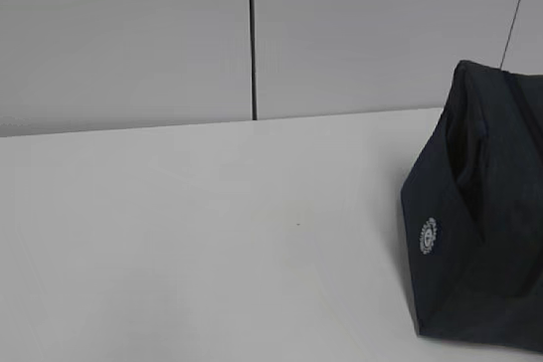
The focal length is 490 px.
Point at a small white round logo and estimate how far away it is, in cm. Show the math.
Position in the image: (430, 230)
Edges: (428, 220), (428, 254)
Apparent size = 254 − 220 = 34 px
Real size ≈ 3.4 cm
Depth = focal length × real size / apparent size = 490 × 3.4 / 34 = 49.0 cm
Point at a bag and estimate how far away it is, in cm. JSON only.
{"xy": [516, 181], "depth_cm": 37.6}
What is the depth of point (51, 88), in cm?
69.5
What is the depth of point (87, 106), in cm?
72.5
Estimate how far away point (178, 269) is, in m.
0.532
